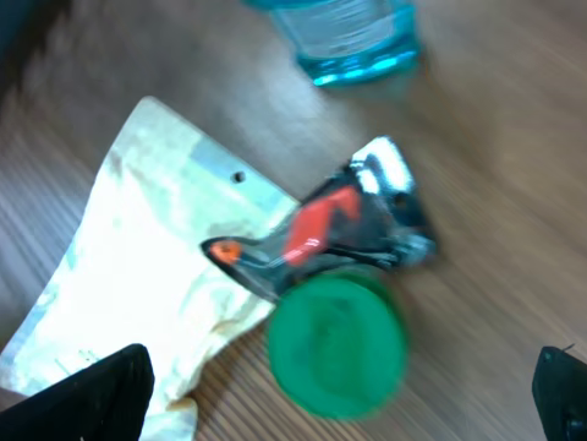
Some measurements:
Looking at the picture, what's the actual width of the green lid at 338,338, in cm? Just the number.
6.6

